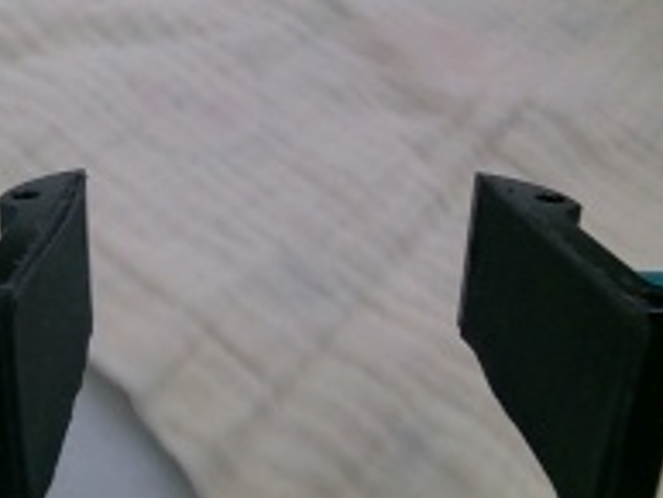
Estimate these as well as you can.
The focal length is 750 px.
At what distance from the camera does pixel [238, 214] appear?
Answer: 199 millimetres
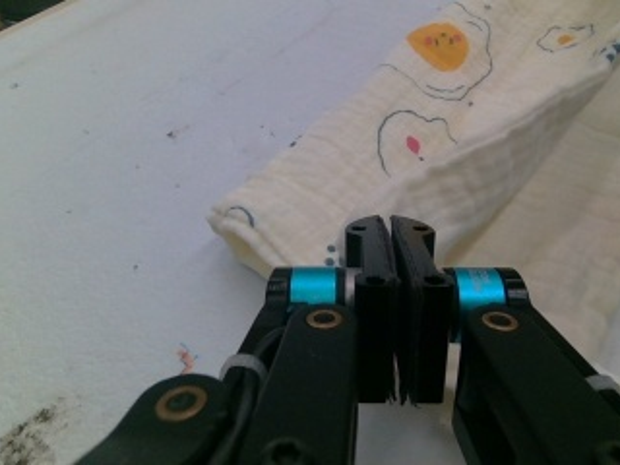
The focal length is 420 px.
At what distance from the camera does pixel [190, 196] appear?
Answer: 207 millimetres
